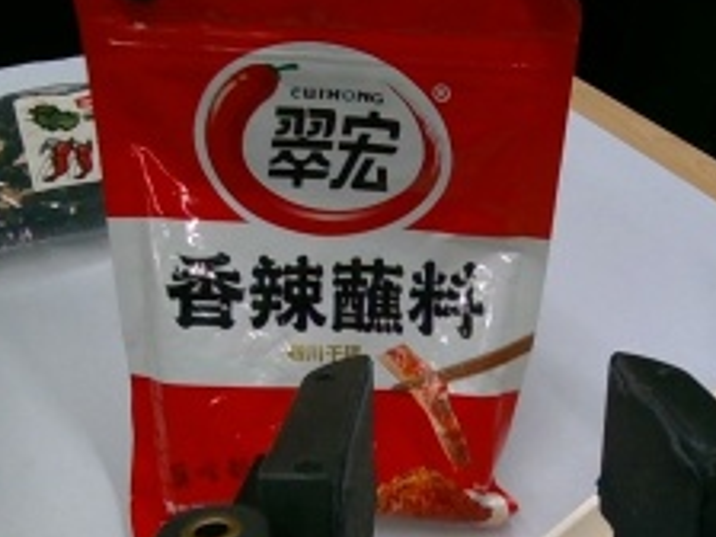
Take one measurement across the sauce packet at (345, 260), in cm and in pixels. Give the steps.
Actual size ≈ 14.1 cm
Endpoints: (113, 260), (548, 260)
Size in the image = 548 − 113 = 435 px
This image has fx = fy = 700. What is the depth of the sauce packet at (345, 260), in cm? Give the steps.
Depth = focal length × actual size / size in the image = 700 × 14.1 / 435 = 22.7 cm
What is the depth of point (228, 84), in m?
0.202
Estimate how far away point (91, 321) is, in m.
0.347
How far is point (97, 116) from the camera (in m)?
0.206
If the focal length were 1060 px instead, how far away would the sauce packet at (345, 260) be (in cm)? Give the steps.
Depth = focal length × actual size / size in the image = 1060 × 14.1 / 435 = 34.4 cm
